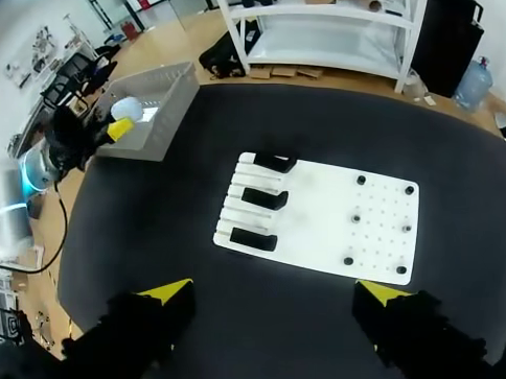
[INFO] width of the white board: 15.6 cm
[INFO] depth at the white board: 30.6 cm
